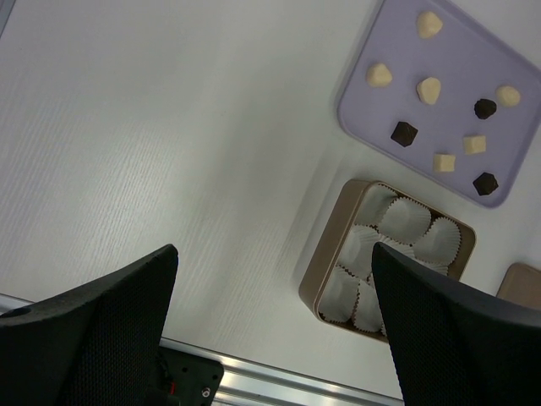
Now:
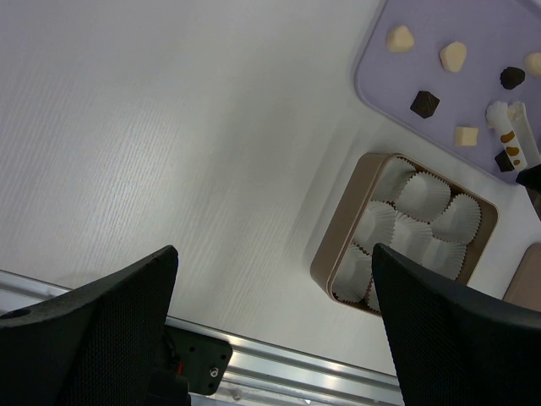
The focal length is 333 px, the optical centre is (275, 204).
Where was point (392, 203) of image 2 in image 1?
[375, 227]
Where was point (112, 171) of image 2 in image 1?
[110, 199]
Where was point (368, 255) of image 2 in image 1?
[354, 275]
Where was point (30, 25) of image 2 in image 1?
[38, 68]
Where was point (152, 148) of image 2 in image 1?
[148, 177]
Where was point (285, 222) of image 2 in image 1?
[274, 245]
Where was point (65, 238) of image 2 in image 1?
[64, 262]
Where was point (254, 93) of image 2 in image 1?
[244, 126]
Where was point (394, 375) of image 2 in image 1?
[383, 395]
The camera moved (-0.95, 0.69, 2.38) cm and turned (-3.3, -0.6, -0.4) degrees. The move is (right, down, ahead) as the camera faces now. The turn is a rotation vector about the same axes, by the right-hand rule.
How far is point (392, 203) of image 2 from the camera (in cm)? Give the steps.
Match in image 1: (375, 227)
Lens distortion: small
With the camera's turn undone = (375, 227) rotated by (3.3, 0.6, 0.4) degrees = (378, 209)
Parallax in x = 378 − 392 = -14 px
Pixels from centre = 378 − 275 = 103 px
Depth = (focal length × move right − pixels from centre × move ahead) ÷ parallax = (333 × (-0.95) − 103 × 2.38) ÷ (-14) = (-316.35 − 245.14) ÷ (-14) = -561.49 ÷ (-14) = 40.1 cm
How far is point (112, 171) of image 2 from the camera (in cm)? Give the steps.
Match in image 1: (110, 199)
Lens distortion: small
With the camera's turn undone = (110, 199) rotated by (3.3, 0.6, 0.4) degrees = (114, 179)
Parallax in y = 179 − 171 = 8 px, too small to triangulate
Depth by eye ≈ 35.0 cm
